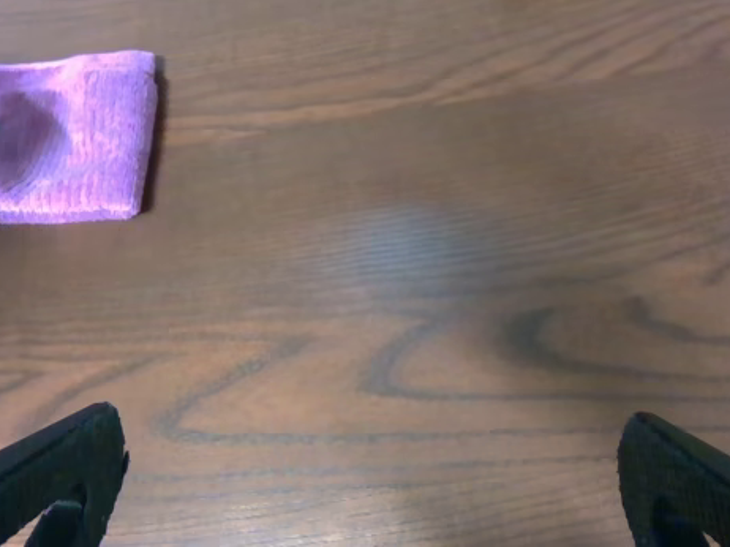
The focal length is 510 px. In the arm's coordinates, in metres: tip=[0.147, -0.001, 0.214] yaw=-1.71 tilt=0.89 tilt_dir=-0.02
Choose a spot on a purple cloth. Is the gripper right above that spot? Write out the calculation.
Purple cloth: at (57, 173)
Spot straight below the gripper: (423, 490)
Error right in the image ≈ -0.276 m
Error up in the image ≈ 0.225 m
Image right, in the arm's axes = (cos(yaw), sin(yaw)) = (cos(-1.71), sin(-1.71)) = (-0.139, -0.990)
Image up, in the arm's axes = (-sin(yaw), cos(yaw)) = (0.990, -0.139)
Move = error right × image right + error up × image up = -0.276 × (-0.139, -0.990) + 0.225 × (0.990, -0.139) = (0.261, 0.242) m
Goal = tip + move = (0.147, -0.001) + (0.261, 0.242) = (0.408, 0.241) m
Length of the move = √(0.261² + 0.242²) = 0.356 m
Lined up (within 0.02 m)? 0.356 ≥ 0.02, so no
